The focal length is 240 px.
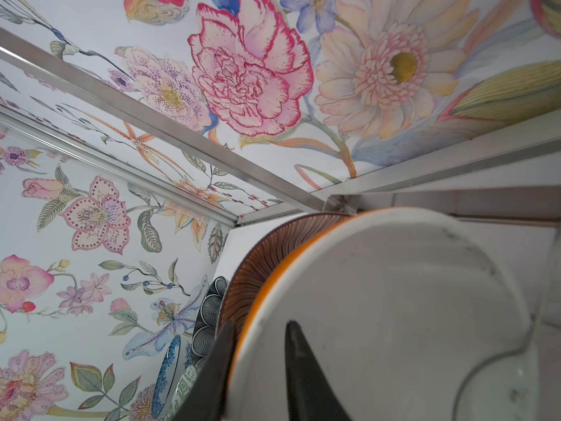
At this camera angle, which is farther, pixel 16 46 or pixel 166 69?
pixel 166 69

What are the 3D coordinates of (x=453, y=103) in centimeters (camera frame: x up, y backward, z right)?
(7.8, -19.2, 13.3)

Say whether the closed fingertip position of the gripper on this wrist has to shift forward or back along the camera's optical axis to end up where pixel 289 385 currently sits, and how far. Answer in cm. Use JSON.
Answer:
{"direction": "back", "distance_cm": 2.0}

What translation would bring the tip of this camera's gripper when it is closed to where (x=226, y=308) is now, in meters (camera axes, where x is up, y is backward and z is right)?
(0.004, -0.011, -0.015)

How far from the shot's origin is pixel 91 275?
506mm

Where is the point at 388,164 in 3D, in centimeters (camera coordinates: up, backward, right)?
(5.0, -27.5, 11.9)

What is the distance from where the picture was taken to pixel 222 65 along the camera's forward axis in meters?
0.224

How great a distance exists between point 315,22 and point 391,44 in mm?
56

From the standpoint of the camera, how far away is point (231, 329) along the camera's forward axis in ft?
0.283

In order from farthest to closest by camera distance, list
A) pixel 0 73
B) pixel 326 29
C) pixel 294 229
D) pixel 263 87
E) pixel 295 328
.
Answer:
pixel 0 73
pixel 263 87
pixel 326 29
pixel 294 229
pixel 295 328

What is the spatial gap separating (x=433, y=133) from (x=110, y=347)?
0.699 m

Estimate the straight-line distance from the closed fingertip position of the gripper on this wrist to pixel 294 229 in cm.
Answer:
4.7

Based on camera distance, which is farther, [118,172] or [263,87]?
[118,172]

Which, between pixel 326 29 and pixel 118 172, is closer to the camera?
pixel 326 29

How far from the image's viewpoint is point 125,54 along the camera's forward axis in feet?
0.797

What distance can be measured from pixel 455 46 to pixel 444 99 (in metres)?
0.039

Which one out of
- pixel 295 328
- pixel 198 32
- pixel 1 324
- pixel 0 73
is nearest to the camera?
pixel 295 328

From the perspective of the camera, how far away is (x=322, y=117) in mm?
247

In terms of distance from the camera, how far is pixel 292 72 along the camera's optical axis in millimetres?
211

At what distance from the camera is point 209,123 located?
316 mm

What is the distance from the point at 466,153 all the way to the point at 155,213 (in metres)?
0.616

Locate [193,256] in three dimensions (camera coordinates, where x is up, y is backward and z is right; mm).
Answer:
(-116, -628, -240)

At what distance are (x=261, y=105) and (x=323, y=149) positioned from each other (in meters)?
0.090

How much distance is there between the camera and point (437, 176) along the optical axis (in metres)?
0.217

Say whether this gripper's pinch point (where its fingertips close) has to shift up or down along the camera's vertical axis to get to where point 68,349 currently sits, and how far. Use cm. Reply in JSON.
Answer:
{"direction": "down", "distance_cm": 23.3}

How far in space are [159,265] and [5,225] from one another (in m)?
0.314

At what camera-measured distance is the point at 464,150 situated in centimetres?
20.8
